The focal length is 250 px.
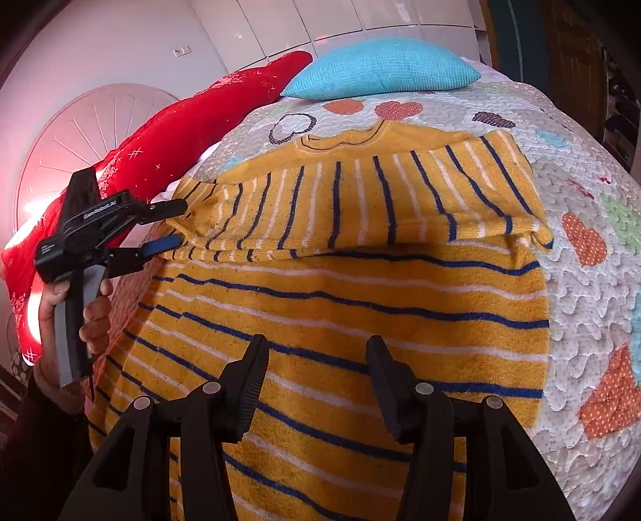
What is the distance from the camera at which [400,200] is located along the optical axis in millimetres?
187

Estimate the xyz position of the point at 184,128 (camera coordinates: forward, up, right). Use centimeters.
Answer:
(49.3, 38.8, -34.6)

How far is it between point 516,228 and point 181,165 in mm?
682

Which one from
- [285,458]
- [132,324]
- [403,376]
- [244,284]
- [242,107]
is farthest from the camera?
[242,107]

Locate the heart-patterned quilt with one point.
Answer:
[581,289]

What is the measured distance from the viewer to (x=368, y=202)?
0.20m

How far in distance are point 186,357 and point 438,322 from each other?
192 millimetres

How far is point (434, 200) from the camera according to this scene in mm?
176

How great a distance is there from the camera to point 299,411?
4.88 inches

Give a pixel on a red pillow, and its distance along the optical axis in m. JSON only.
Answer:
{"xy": [180, 132], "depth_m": 0.488}

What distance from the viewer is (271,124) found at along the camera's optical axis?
467 mm

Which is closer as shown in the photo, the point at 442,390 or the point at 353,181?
the point at 442,390

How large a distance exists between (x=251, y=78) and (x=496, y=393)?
975 millimetres

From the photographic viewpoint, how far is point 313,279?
18.3 cm

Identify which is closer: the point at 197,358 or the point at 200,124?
the point at 197,358

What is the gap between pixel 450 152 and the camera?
0.20 m

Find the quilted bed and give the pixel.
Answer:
(593, 209)

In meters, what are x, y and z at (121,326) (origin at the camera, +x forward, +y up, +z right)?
(0.255, -0.068, -0.268)

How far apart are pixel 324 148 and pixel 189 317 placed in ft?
0.87

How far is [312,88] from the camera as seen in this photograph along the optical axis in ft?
1.40
